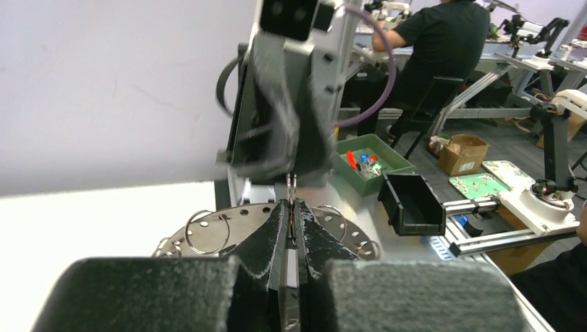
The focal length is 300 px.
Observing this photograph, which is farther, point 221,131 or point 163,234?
point 221,131

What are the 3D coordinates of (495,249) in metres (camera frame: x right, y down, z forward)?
(0.491, 0.199, 0.736)

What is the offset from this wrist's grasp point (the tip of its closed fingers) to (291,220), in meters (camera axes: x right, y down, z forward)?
(-0.001, 0.002, -0.032)

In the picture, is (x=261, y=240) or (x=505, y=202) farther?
(x=505, y=202)

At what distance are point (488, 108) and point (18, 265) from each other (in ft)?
11.822

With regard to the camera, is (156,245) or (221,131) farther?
(221,131)

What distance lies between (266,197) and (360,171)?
44.9 cm

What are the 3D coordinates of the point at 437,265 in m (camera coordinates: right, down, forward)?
(0.016, 0.011, 0.034)

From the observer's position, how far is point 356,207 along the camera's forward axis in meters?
0.808

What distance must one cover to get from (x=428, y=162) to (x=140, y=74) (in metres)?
2.447

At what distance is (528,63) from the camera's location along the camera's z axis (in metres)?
2.265

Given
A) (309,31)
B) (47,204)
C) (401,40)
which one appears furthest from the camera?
(401,40)

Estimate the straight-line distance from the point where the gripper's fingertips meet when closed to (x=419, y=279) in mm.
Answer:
118

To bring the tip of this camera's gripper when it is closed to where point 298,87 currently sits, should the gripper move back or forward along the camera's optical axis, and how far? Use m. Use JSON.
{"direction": "forward", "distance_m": 0.060}

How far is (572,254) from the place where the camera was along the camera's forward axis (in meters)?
0.774

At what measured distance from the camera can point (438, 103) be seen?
1.820m

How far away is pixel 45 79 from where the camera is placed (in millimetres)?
630

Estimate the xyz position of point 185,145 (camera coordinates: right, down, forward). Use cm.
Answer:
(-29.9, -6.3, 80.7)

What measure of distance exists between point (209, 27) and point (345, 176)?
527 mm

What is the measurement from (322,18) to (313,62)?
0.055m

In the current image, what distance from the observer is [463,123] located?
10.793ft

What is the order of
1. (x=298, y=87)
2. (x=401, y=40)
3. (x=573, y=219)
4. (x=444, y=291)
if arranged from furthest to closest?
(x=401, y=40) > (x=573, y=219) > (x=298, y=87) > (x=444, y=291)

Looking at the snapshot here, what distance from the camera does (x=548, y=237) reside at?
2.539ft

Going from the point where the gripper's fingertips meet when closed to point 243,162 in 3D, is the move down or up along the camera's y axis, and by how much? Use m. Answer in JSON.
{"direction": "up", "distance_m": 0.023}

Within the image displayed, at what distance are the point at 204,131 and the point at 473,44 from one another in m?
1.566

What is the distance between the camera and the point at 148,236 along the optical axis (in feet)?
2.167

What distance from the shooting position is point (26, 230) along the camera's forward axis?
63.5 centimetres
